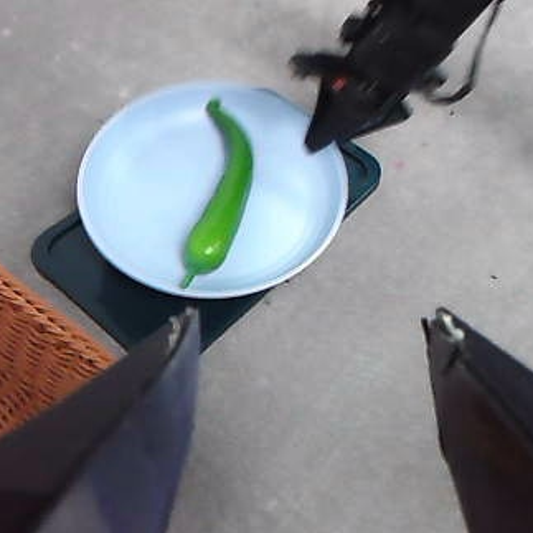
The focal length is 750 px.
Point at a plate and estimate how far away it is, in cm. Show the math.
Position in the image: (150, 167)
Opposite edges: (78, 190), (347, 190)
Span in the image = 347 - 78 = 269 px
Actual span ~ 21.7 cm
Depth = focal length * actual span / span in the image = 750 * 21.7 / 269 = 60.5 cm
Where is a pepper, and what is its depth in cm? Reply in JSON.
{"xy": [213, 233], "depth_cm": 58.1}
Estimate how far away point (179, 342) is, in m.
0.115
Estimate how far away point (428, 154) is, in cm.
68.0
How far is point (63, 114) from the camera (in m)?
0.685
